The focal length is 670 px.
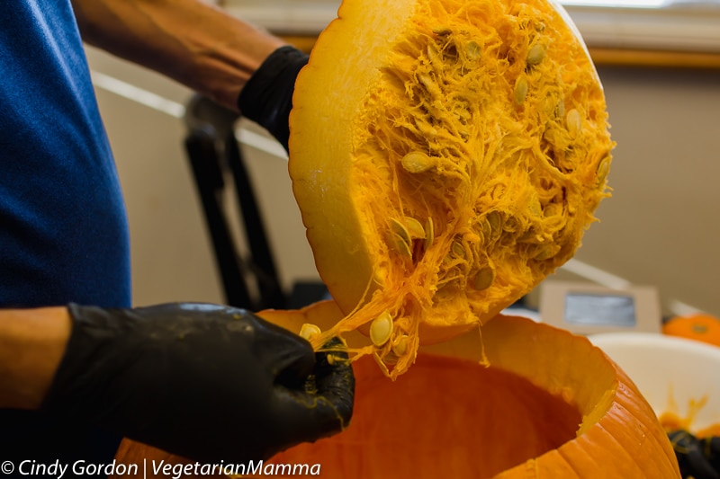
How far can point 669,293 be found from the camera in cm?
204

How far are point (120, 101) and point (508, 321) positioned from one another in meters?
1.78

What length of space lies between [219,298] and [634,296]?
1481mm

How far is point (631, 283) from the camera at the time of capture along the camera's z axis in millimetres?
2076

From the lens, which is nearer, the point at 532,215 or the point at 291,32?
the point at 532,215

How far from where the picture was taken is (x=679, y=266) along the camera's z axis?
2.02 m

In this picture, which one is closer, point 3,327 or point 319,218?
point 3,327

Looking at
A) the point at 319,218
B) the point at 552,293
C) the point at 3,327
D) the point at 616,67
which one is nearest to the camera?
the point at 3,327

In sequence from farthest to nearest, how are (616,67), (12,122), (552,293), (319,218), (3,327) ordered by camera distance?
1. (616,67)
2. (552,293)
3. (12,122)
4. (319,218)
5. (3,327)

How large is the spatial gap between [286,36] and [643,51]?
1.03m

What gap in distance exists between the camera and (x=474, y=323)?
61 cm

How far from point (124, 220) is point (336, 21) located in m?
0.41

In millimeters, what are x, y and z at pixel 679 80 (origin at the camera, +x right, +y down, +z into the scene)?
(898, -447, 1876)

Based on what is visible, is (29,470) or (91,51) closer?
(29,470)

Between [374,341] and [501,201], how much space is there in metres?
0.18

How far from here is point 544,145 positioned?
0.64 m

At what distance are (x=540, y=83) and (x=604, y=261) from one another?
62.4 inches

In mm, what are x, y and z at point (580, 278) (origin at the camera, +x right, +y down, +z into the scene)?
(694, 122, 2100)

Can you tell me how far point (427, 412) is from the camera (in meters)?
0.77

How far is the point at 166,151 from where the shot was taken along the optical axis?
2191 millimetres

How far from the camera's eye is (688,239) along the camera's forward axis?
1975mm

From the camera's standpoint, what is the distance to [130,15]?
2.94 ft

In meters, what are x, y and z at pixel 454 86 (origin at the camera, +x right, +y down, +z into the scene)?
(0.08, -0.13, 0.57)
